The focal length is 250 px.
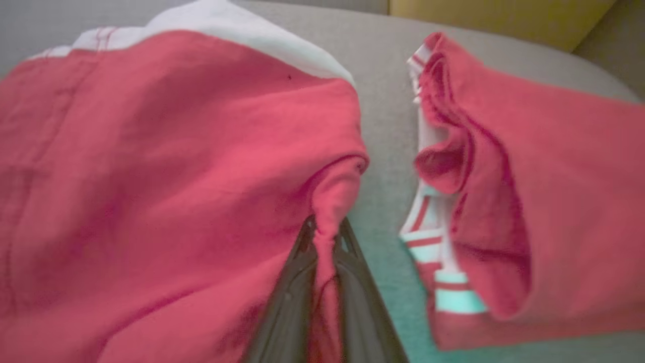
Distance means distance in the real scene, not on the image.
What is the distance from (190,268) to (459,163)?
129 mm

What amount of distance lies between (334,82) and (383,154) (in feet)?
0.191

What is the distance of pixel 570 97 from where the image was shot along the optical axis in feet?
0.493

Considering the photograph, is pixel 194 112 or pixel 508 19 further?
pixel 508 19

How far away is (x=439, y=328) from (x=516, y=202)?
0.063 m

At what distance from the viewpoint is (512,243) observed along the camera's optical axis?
4.17 inches

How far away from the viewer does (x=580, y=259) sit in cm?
9.5

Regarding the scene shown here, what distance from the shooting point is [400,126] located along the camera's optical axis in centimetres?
17.3

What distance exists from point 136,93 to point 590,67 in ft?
1.616

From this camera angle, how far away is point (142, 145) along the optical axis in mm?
94

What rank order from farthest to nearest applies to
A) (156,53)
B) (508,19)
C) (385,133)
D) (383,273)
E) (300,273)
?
(508,19), (385,133), (383,273), (156,53), (300,273)

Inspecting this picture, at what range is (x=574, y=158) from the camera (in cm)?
11.5

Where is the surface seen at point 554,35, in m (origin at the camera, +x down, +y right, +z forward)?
(-0.265, 0.368, 0.371)

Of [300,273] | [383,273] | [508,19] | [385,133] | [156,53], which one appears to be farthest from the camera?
[508,19]

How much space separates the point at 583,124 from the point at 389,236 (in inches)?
5.06

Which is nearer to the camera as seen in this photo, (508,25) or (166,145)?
(166,145)

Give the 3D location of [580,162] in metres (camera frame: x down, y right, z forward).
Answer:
(-0.019, 0.124, 0.114)

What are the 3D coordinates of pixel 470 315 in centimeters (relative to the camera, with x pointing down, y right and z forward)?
(4.8, 6.3, 10.4)

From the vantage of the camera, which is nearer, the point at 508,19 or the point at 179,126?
the point at 179,126

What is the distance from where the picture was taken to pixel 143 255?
9.3 centimetres

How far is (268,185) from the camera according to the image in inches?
3.80

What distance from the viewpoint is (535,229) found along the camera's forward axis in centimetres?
8.6

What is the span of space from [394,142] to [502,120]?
61mm
